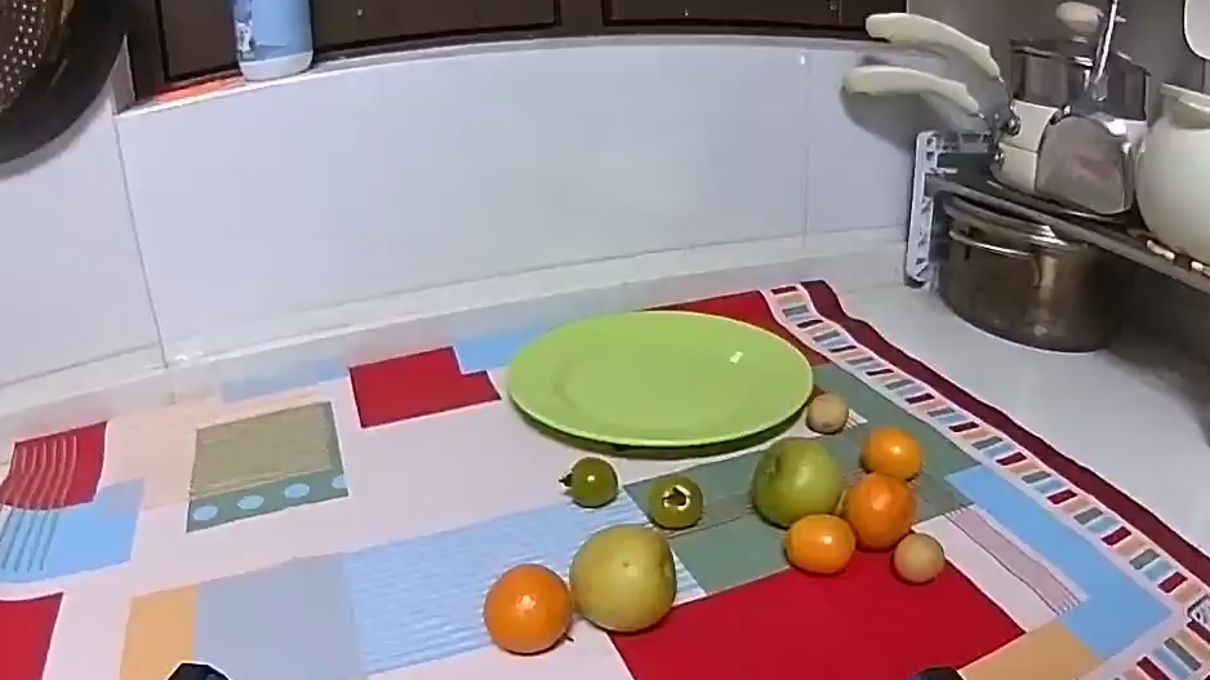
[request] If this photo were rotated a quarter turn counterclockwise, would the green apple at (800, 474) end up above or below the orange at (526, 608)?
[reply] above
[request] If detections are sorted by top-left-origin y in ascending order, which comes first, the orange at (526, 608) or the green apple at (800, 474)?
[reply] the green apple
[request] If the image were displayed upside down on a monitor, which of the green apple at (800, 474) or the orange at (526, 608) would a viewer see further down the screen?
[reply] the green apple
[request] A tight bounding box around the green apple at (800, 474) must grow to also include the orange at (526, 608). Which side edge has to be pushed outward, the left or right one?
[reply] left
